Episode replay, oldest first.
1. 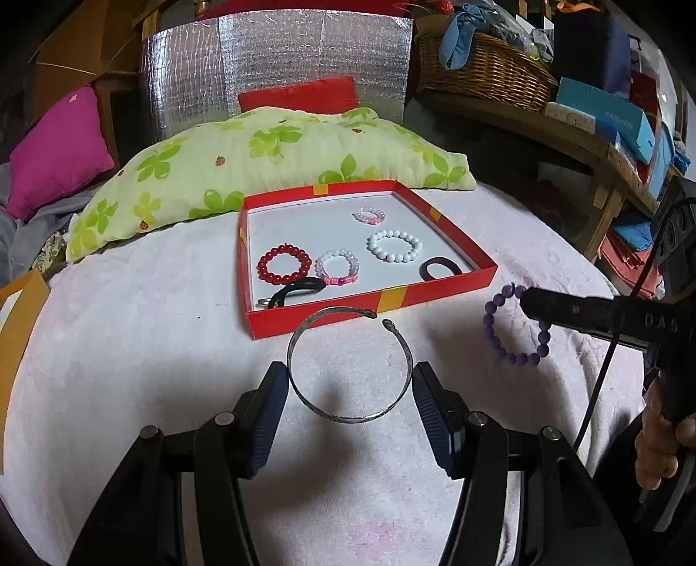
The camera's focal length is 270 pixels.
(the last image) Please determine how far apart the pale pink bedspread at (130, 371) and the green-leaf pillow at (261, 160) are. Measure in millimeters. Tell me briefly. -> approx 371 mm
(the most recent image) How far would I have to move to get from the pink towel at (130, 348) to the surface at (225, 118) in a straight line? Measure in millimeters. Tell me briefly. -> I'd say 931 mm.
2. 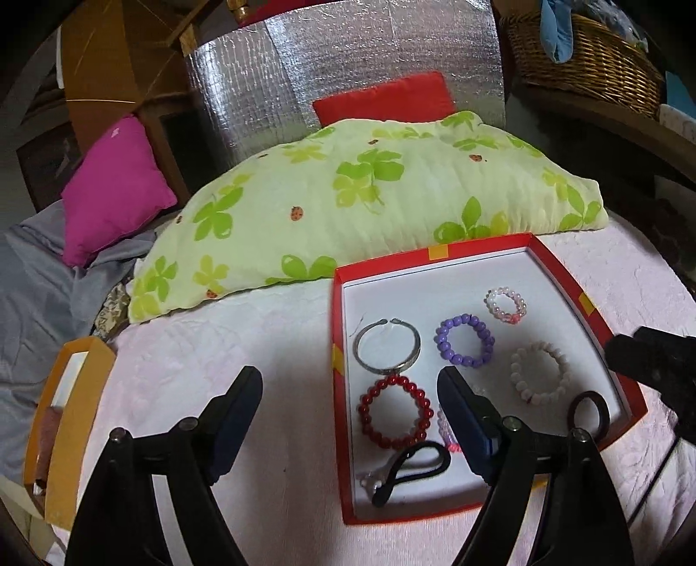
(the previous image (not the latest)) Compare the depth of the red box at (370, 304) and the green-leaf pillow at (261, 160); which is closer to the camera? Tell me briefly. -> The red box is closest.
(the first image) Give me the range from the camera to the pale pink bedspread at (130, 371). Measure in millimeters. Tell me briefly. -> 184 mm or so.
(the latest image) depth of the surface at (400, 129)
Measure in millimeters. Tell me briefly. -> 477 mm or so.
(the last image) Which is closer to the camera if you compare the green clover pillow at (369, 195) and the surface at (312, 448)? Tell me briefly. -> Should be the surface at (312, 448).
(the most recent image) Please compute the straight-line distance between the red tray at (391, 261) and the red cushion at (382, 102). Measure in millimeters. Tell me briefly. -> About 613 mm.
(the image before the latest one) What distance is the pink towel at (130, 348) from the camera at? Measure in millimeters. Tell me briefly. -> Estimated at 201 mm.
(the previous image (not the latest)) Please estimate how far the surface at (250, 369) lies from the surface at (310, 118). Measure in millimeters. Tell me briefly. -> Roughly 657 mm in a straight line.
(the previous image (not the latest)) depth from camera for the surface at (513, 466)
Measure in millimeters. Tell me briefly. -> I'd estimate 61 mm.
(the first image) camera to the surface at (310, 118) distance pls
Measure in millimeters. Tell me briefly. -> 585 mm, roughly.
